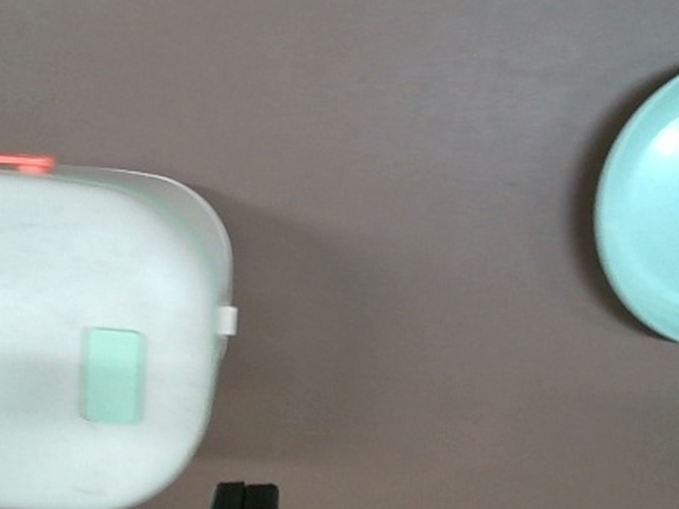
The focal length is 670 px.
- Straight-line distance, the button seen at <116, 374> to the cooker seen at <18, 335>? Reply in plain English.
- Taking depth into account, the button seen at <116, 374> and the cooker seen at <18, 335> are 1.8 inches apart.
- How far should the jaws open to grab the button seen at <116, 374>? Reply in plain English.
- The span of the button seen at <116, 374> from edge to edge is 1.0 inches.
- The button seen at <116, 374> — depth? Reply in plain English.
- From the viewpoint of this photo, the button seen at <116, 374> is 11.5 inches away.
